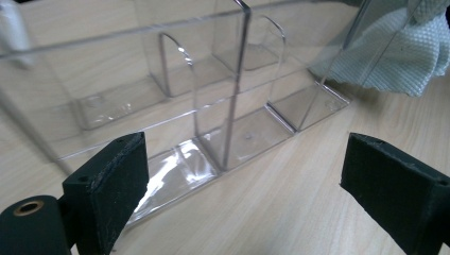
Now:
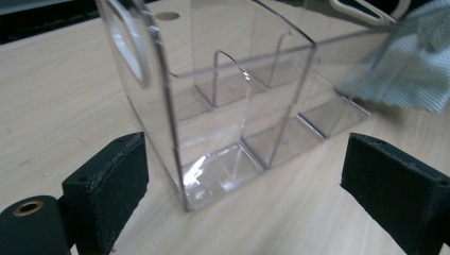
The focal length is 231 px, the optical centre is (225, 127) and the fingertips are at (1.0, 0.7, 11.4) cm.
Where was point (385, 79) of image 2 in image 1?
[367, 61]
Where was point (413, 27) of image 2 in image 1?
[401, 0]
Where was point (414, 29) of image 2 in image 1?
[403, 2]
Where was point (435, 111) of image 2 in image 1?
[416, 95]
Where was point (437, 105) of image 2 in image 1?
[418, 88]
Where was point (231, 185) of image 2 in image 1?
[179, 191]
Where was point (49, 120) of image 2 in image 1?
out of view
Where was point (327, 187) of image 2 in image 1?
[293, 191]
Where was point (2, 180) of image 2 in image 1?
out of view
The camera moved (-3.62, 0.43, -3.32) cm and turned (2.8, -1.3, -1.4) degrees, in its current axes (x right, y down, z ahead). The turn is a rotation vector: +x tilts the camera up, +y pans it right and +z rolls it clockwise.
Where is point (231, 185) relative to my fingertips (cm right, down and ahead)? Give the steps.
In image 1: (179, 191)
Lens distortion: small
Corrected for the turn = (179, 191) rotated by (-2.8, 1.3, 1.4) degrees = (182, 202)
Shift in x = 182 - 231 = -49 px
Pixels from centre = 182 - 225 = -43 px
Depth = (focal length * move right - pixels from centre * move ahead) / shift = (231 * (-3.62) - (-43) * (-3.32)) / (-49) = (-836.22 - 142.76) / (-49) = -978.98 / (-49) = 20.0 cm
Right of the camera = (x - centre x) * depth / focal length = (231 - 225) * 20.0 / 231 = 0.5 cm
Down from the camera = (y - centre y) * depth / focal length = (185 - 127) * 20.0 / 231 = 5.0 cm
From the fingertips = (right, down, depth) - fingertips = (0.5, 5.0, 20.0) - (1.0, 0.7, 11.4) = (-0.5, 4.3, 8.6) cm
Would the fingertips close on that exact spot? no
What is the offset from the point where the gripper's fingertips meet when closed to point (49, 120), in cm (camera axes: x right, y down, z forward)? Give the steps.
In image 1: out of view, so can't triangulate
Estimated depth ≈ 24.3 cm
Right of the camera ≈ -18.7 cm
Down from the camera ≈ -0.8 cm
From the fingertips = (right, down, depth) - fingertips = (-18.7, -0.8, 24.3) - (1.0, 0.7, 11.4) = (-19.7, -1.5, 12.9) cm
Would the fingertips close on that exact spot? no
